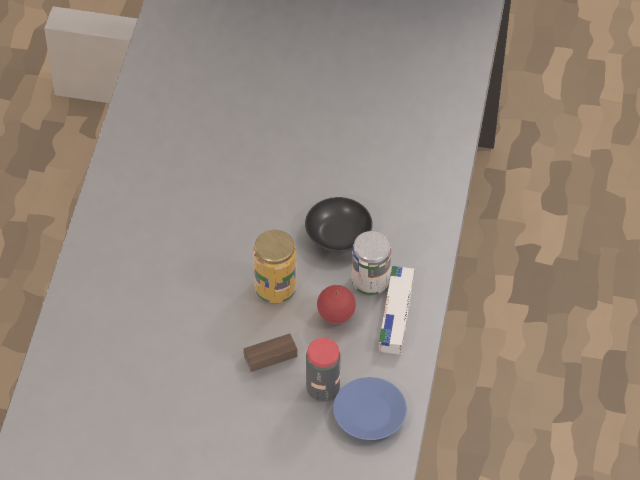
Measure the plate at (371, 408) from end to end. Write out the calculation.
Physical size ≈ 14.8 cm
Opposite edges: (333, 408), (406, 408)
Size in the image = 406 − 333 = 73 px
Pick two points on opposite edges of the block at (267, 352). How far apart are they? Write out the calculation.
Physical size ≈ 10.4 cm
Opposite edges: (246, 360), (294, 344)
Size in the image = √((294 − 246)² + (360 − 344)²) = 51 px
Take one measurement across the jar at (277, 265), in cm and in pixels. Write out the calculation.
Physical size ≈ 8.5 cm
Opposite edges: (254, 267), (295, 265)
Size in the image = √((295 − 254)² + (267 − 265)²) = 41 px
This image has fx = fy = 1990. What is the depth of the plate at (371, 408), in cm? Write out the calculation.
Depth = focal length × physical size / size in the image = 1990 × 14.8 / 73 = 403.5 cm
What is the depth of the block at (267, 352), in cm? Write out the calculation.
Depth = focal length × physical size / size in the image = 1990 × 10.4 / 51 = 405.8 cm
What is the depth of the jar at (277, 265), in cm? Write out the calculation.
Depth = focal length × physical size / size in the image = 1990 × 8.5 / 41 = 412.6 cm
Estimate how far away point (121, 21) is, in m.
5.26
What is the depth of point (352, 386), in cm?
408.0
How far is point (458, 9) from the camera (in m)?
4.73
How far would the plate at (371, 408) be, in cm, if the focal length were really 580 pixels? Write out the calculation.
Depth = focal length × physical size / size in the image = 580 × 14.8 / 73 = 117.6 cm
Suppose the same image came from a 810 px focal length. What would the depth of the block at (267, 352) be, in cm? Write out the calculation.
Depth = focal length × physical size / size in the image = 810 × 10.4 / 51 = 165.2 cm
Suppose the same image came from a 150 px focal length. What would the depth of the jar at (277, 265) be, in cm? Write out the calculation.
Depth = focal length × physical size / size in the image = 150 × 8.5 / 41 = 31.1 cm
